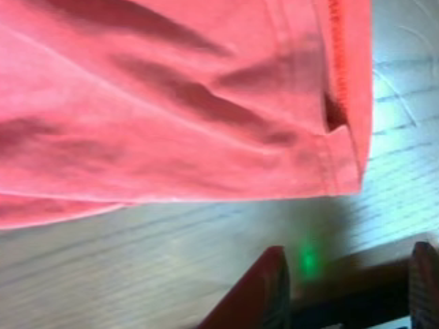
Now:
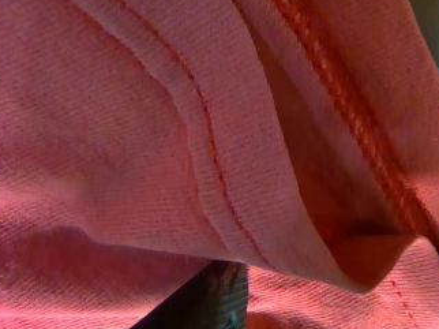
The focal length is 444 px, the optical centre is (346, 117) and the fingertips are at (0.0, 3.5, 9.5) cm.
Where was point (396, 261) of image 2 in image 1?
[335, 130]
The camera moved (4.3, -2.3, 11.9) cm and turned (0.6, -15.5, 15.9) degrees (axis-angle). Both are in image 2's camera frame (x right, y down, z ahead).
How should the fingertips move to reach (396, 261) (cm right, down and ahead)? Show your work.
In image 1: (335, 130)
Lens distortion: small
With the camera's turn undone = (335, 130) rotated by (-0.6, 15.5, -15.9) degrees = (461, 121)
Disparity in y = 121 - 261 = -140 px
Pixels from centre = 121 - 117 = 4 px
Depth = (focal length * move down - pixels from centre * move ahead) / disparity = (444 * (-2.3) - 4 * 11.9) / (-140) = (-1021.2 - 47.6) / (-140) = -1068.8 / (-140) = 7.6 cm
Right of the camera = (x - centre x) * depth / focal length = (396 - 346) * 7.6 / 444 = 0.9 cm
Down from the camera = (y - centre y) * depth / focal length = (261 - 117) * 7.6 / 444 = 2.5 cm
Offset = (right, down, depth) - fingertips = (0.9, 2.5, 7.6) - (0.0, 3.5, 9.5) = (0.9, -1.0, -1.9) cm
Between the fingers? maybe
